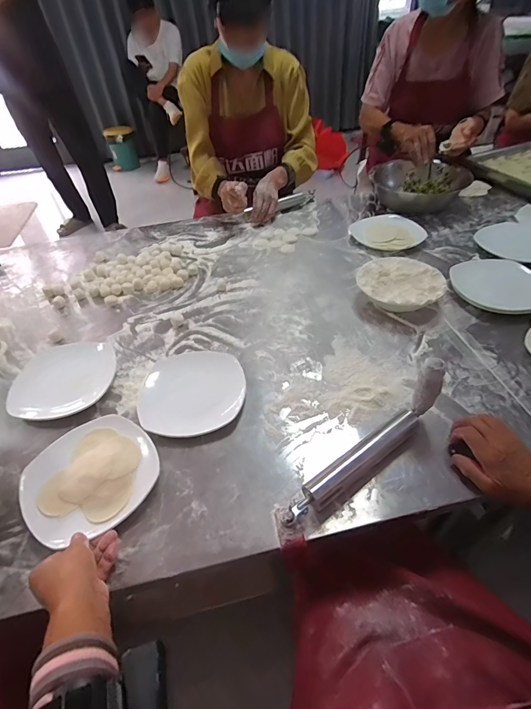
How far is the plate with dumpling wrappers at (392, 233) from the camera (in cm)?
99.3
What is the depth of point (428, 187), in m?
1.105
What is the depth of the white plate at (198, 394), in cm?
62.5
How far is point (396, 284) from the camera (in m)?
0.750
